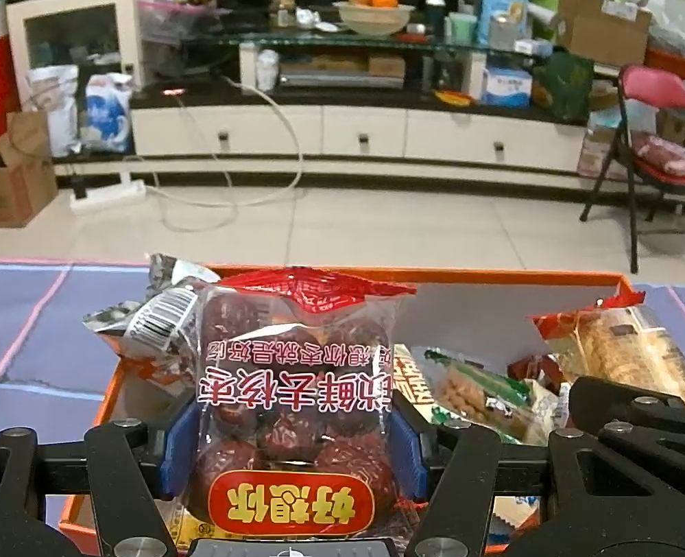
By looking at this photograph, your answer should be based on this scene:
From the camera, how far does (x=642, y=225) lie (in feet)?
4.806

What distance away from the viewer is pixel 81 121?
4.711 feet

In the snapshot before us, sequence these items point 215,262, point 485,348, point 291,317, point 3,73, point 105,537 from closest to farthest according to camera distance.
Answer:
point 105,537
point 291,317
point 485,348
point 215,262
point 3,73

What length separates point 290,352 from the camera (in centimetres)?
13.2

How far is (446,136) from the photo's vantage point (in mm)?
1427

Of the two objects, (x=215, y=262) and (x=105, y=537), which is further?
(x=215, y=262)

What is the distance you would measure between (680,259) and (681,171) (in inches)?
12.08

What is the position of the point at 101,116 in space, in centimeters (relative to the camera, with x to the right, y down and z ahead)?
(-73.8, -50.9, 141.2)

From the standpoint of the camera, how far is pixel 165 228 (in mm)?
1299

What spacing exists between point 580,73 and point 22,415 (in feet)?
4.845

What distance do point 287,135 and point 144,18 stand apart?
23.37 inches

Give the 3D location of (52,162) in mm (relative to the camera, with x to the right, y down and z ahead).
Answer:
(-922, -378, 1428)

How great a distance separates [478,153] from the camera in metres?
1.456

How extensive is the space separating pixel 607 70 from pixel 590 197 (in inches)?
17.32

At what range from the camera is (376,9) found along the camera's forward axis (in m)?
1.331

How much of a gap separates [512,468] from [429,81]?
154.9 centimetres

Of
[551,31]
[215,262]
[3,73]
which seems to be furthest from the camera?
[551,31]

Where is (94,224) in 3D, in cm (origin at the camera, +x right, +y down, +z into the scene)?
(-69.0, -15.3, 131.0)

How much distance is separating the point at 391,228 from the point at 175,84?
0.809 metres

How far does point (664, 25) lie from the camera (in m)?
1.353

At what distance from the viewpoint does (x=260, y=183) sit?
150.9 centimetres

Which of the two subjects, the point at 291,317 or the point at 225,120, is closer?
the point at 291,317

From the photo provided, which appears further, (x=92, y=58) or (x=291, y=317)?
(x=92, y=58)
